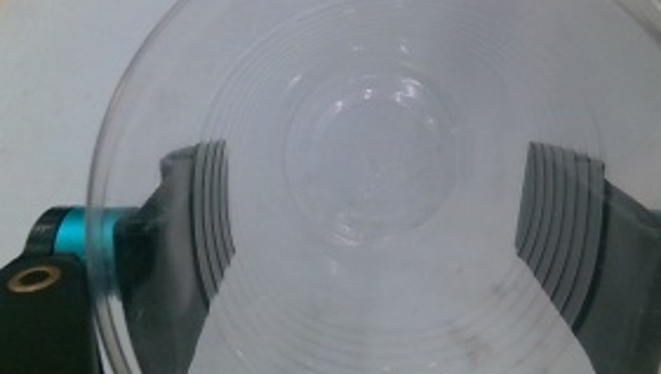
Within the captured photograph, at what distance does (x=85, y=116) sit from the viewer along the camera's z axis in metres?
0.302

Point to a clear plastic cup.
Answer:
(417, 184)

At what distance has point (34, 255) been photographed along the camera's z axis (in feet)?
0.252

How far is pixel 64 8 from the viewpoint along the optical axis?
34.2 centimetres

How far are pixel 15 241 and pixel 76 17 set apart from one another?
0.520ft

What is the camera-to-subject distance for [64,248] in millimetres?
78

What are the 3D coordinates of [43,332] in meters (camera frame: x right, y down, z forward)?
(-0.034, 0.017, 0.061)

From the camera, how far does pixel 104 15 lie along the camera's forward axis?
33.9 centimetres

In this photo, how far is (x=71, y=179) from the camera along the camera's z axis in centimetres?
28.3

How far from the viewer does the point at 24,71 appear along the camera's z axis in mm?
318

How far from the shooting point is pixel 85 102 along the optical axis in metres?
0.307

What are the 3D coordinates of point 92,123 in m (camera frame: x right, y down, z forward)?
(-0.140, -0.038, 0.299)
